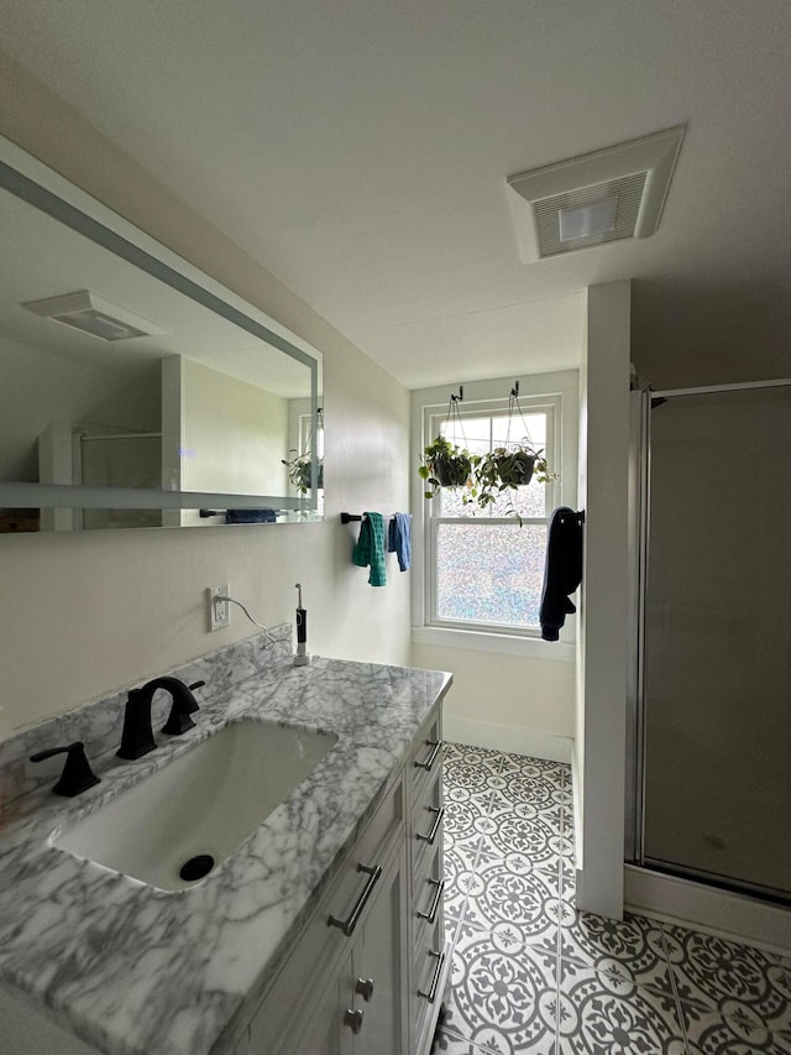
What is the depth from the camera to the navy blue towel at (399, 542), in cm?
250.2
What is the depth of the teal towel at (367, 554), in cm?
207.4
